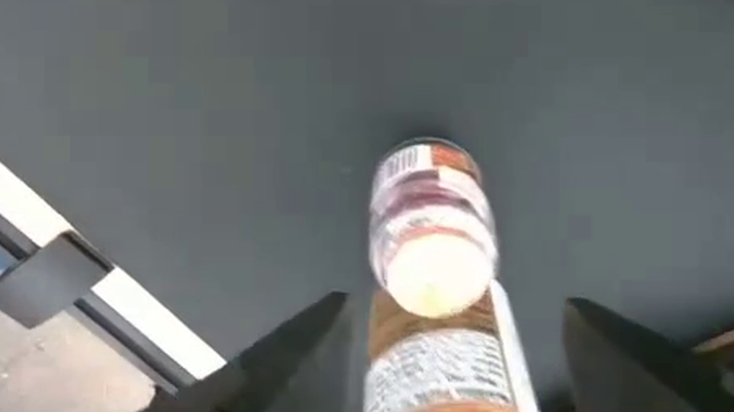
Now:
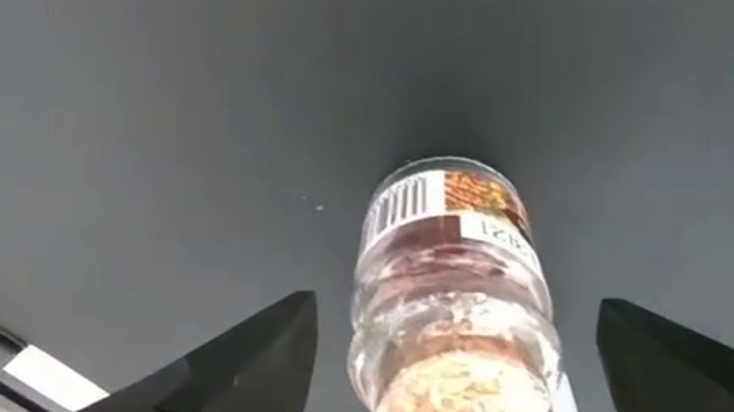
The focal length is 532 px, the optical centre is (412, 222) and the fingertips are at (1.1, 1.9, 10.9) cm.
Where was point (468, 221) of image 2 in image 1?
[444, 172]
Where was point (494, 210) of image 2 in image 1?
[460, 169]
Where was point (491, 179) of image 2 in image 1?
[458, 152]
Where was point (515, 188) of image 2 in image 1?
[474, 161]
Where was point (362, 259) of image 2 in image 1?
[374, 198]
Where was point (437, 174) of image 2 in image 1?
[425, 147]
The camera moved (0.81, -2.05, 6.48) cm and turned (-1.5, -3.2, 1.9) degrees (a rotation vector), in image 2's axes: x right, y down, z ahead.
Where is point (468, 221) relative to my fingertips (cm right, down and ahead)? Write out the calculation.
In image 1: (444, 172)
Lens distortion: small
Corrected for the turn = (444, 172) rotated by (1.5, 3.2, -1.9) degrees = (472, 156)
Parallax in y = 156 - 221 = -65 px
Pixels from centre = 156 - 222 = -66 px
Depth = (focal length * move down - pixels from centre * move ahead) / parallax = (532 * (-2.05) - (-66) * 6.48) / (-65) = (-1090.6 - (-427.68)) / (-65) = -662.92 / (-65) = 10.2 cm
Right of the camera = (x - centre x) * depth / focal length = (468 - 412) * 10.2 / 532 = 1.1 cm
Down from the camera = (y - centre y) * depth / focal length = (221 - 222) * 10.2 / 532 = 0.0 cm
Offset = (right, down, depth) - fingertips = (1.1, 0.0, 10.2) - (1.1, 1.9, 10.9) = (0.0, -1.9, -0.7) cm
Between the fingers? no
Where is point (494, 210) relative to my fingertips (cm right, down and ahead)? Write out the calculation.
In image 1: (460, 169)
Lens distortion: small
Corrected for the turn = (460, 169) rotated by (1.5, 3.2, -1.9) degrees = (488, 152)
Parallax in y = 152 - 210 = -58 px
Pixels from centre = 152 - 222 = -70 px
Depth = (focal length * move down - pixels from centre * move ahead) / parallax = (532 * (-2.05) - (-70) * 6.48) / (-58) = (-1090.6 - (-453.6)) / (-58) = -637 / (-58) = 11.0 cm
Right of the camera = (x - centre x) * depth / focal length = (494 - 412) * 11.0 / 532 = 1.7 cm
Down from the camera = (y - centre y) * depth / focal length = (210 - 222) * 11.0 / 532 = -0.2 cm
Offset = (right, down, depth) - fingertips = (1.7, -0.2, 11.0) - (1.1, 1.9, 10.9) = (0.6, -2.1, 0.1) cm
Between the fingers? no
